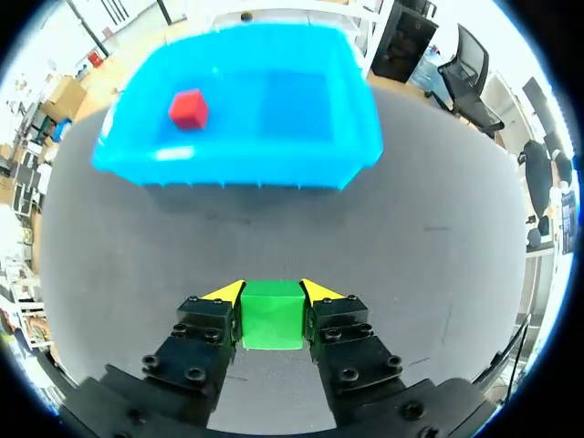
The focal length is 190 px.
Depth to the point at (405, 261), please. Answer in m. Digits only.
0.149
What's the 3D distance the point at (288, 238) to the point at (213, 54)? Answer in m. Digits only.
0.223
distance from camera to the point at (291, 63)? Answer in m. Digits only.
0.176
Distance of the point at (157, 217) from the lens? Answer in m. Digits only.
0.162
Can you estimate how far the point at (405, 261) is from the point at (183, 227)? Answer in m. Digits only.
0.207
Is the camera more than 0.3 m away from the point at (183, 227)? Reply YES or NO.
NO
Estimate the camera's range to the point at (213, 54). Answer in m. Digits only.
0.157
